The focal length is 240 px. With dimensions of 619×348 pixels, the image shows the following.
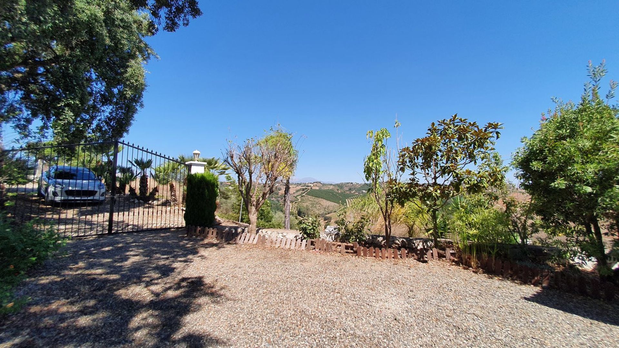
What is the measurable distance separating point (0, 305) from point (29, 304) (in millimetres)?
417

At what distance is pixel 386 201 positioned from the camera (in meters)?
5.44

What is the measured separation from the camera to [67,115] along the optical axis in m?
7.14

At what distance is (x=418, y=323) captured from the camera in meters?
2.66

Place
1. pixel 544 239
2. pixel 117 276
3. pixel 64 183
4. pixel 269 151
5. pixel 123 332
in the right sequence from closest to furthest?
pixel 123 332, pixel 117 276, pixel 544 239, pixel 269 151, pixel 64 183

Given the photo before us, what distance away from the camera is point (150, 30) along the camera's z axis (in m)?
6.00

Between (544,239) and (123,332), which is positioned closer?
(123,332)

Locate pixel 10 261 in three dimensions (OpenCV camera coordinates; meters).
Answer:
(-3.47, 1.02, 2.74)

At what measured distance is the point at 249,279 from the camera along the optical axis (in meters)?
3.69

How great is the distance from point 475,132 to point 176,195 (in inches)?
478

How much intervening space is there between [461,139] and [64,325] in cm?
647

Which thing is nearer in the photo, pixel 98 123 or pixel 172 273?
pixel 172 273

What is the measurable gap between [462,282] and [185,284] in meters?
4.37

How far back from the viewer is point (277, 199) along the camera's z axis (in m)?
14.5

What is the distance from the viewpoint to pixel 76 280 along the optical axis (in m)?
3.24

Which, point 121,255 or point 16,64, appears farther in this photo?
point 16,64

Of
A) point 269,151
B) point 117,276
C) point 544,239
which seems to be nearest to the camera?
point 117,276

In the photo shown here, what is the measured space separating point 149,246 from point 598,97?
8.53 metres

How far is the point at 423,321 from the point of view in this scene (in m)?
2.70

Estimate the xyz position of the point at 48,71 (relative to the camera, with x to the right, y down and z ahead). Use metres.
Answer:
(-8.13, -3.19, 7.34)

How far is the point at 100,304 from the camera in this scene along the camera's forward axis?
2.68m

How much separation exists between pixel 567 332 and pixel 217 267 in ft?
15.3

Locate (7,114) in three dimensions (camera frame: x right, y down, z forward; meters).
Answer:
(-7.61, -1.51, 5.93)
